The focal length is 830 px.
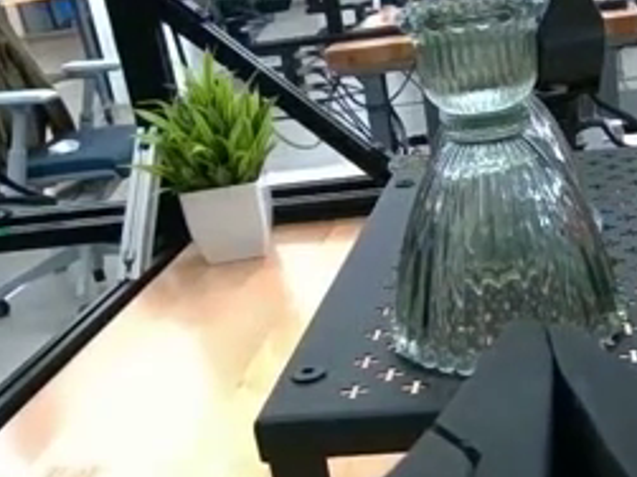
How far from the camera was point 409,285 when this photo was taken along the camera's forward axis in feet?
0.723

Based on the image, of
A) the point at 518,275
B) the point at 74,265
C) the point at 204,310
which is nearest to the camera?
the point at 518,275

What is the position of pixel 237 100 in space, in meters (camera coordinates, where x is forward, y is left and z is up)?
(0.690, 0.062, 0.112)

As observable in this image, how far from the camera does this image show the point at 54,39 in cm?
423.1

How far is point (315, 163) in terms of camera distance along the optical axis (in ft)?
2.823

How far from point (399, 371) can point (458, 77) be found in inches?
3.06

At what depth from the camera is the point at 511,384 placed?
82 mm

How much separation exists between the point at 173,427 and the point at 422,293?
0.292 meters

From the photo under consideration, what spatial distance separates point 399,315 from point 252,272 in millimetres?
462

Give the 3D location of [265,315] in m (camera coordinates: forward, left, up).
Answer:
(0.599, 0.034, -0.054)

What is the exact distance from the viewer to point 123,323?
635mm

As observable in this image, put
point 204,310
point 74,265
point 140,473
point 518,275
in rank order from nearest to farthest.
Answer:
point 518,275, point 140,473, point 204,310, point 74,265

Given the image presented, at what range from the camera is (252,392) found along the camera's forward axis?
0.496 meters

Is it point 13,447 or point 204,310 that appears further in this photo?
point 204,310

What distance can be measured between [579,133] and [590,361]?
64.5 centimetres

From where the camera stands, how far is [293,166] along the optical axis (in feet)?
2.815

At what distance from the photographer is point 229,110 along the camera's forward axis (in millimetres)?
684

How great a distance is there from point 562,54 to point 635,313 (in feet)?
1.631

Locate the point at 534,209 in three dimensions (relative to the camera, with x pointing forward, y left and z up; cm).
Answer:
(20.3, -5.5, 0.7)

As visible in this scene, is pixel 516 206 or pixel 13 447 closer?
pixel 516 206

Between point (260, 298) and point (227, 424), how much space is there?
176 millimetres

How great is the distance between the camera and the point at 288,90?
0.786 metres
